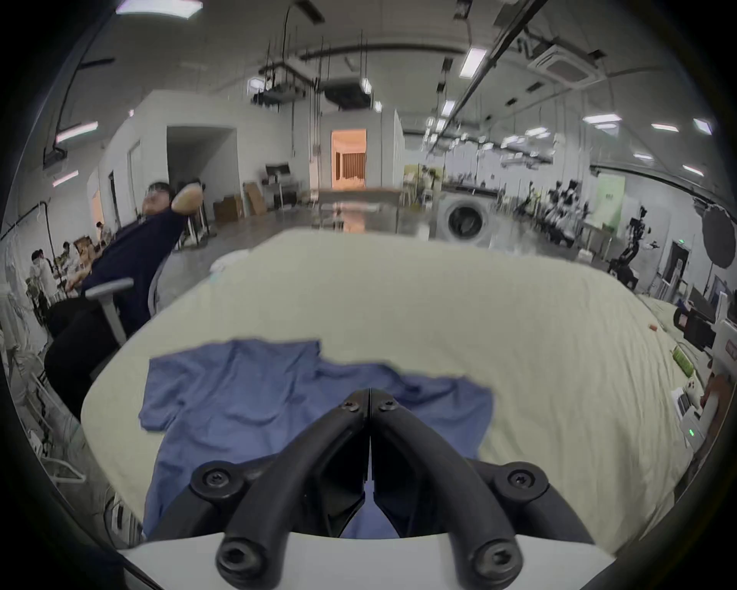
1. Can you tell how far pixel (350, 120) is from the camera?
Its depth is about 518.8 centimeters.
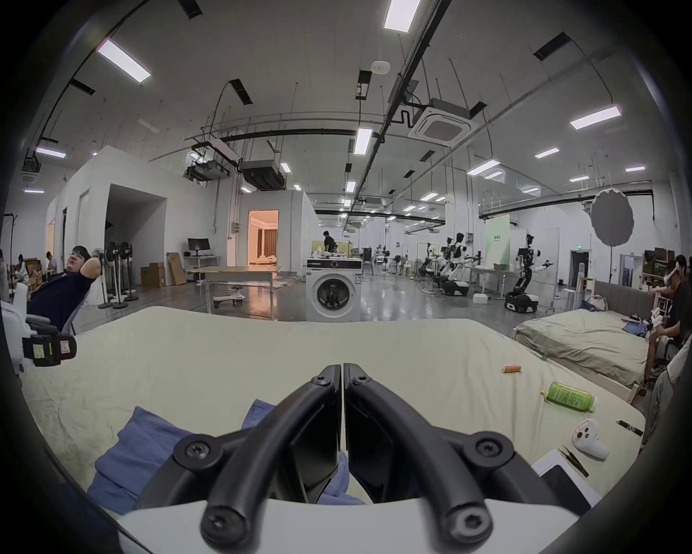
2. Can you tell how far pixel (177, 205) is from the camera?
Its depth is about 412.2 centimeters.
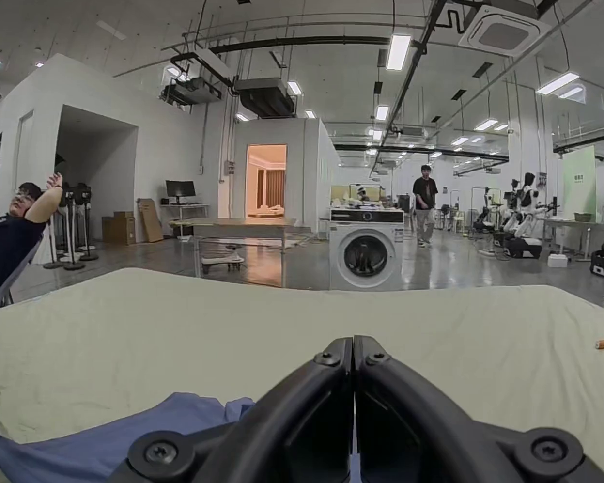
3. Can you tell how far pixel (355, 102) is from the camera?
Its depth is about 800.5 centimeters.
